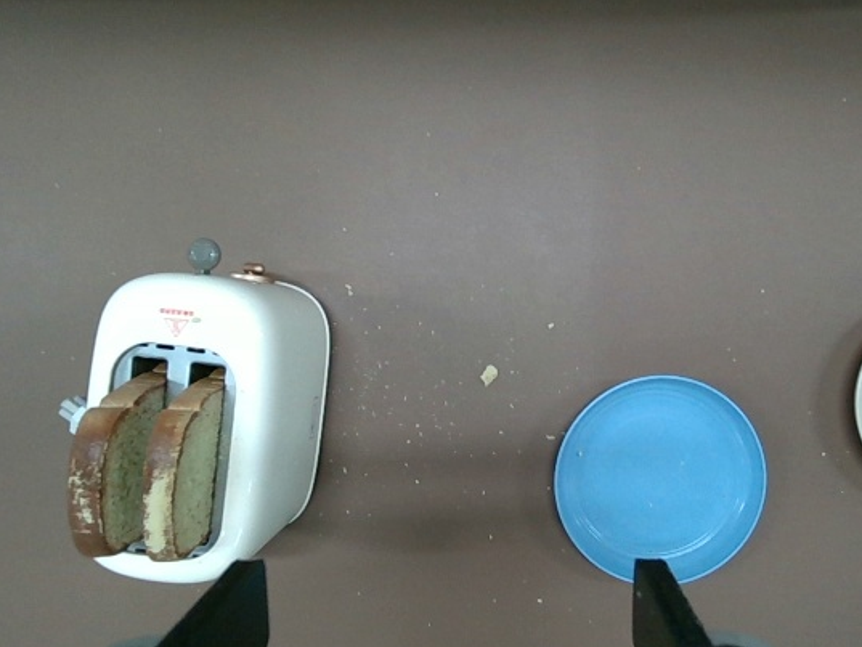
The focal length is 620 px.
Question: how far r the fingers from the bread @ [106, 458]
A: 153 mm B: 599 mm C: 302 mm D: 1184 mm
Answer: C

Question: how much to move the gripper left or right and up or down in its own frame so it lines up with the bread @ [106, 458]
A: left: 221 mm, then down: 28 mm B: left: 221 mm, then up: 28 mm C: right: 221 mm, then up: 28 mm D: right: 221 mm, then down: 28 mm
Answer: A

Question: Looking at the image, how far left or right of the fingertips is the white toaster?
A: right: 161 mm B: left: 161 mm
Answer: B

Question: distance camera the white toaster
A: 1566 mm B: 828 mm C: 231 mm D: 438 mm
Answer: D

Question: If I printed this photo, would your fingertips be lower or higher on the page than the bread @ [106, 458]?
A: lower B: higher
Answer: A

